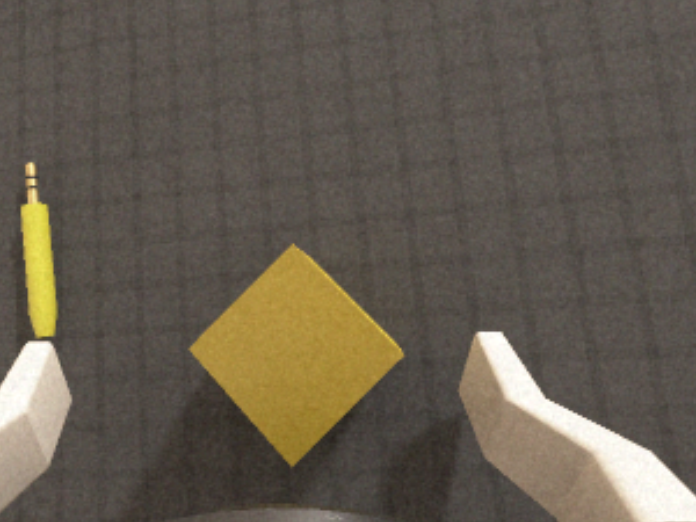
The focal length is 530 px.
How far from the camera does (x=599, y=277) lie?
5.82 inches

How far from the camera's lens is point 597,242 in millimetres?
148

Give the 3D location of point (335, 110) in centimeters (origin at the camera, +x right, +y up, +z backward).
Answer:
(-0.4, 4.4, -15.4)

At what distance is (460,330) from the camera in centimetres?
14.8

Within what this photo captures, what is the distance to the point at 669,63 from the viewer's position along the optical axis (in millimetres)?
151

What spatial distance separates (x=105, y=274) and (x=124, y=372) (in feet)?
0.097

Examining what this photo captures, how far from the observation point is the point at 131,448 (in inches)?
5.82

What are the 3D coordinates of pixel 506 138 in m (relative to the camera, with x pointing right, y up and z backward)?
(0.042, 0.034, -0.151)

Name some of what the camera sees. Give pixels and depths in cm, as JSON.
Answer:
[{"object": "cube", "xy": [295, 353], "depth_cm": 11.5}, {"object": "plug", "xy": [38, 258], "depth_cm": 14.6}]

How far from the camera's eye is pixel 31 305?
14.4 cm

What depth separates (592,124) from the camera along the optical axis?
0.151 meters

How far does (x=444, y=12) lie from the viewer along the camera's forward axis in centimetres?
15.5
